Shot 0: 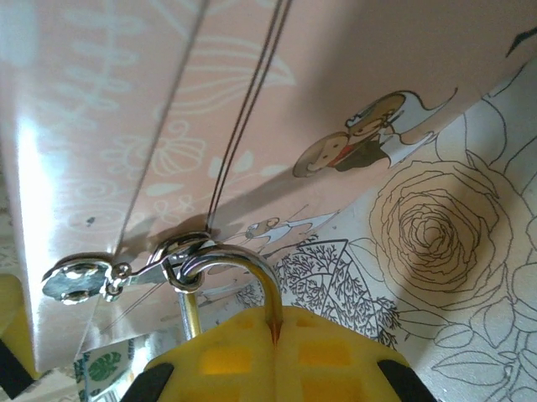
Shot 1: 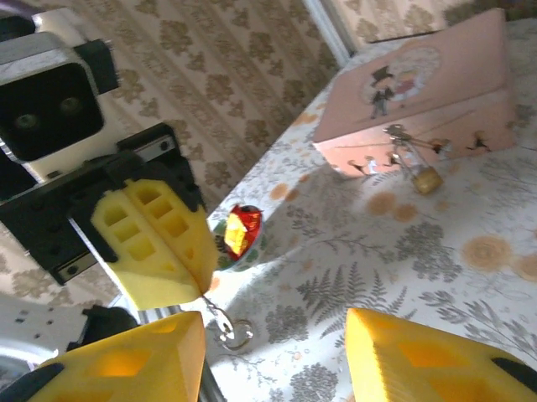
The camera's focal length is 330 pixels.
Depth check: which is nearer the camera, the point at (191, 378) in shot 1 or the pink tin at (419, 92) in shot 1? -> The point at (191, 378) in shot 1
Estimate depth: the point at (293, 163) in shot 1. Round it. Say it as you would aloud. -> Sixty-three centimetres
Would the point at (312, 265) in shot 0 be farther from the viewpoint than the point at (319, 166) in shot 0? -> Yes
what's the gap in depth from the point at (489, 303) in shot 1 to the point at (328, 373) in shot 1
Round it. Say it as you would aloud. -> Five centimetres
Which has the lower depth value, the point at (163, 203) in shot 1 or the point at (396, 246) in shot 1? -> The point at (163, 203) in shot 1
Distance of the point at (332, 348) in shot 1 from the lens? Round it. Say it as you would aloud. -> Thirty-six centimetres
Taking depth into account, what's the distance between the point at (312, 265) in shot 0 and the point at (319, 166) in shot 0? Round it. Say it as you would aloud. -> Six centimetres
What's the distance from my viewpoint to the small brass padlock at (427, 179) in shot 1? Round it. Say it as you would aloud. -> Thirty-nine centimetres
